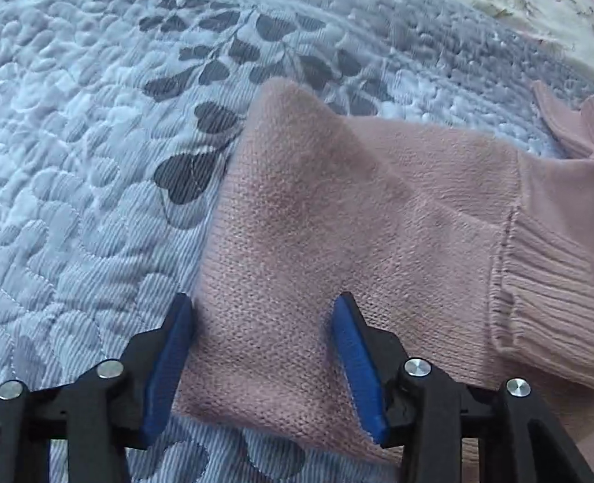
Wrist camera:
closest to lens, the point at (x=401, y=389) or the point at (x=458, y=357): the point at (x=401, y=389)
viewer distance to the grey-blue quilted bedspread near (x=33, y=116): 15 cm
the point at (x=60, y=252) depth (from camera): 13 cm
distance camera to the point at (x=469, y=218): 18 cm
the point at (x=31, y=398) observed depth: 6 cm
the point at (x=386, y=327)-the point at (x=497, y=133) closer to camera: the point at (x=386, y=327)
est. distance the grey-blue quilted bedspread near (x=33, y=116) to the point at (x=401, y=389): 22 cm
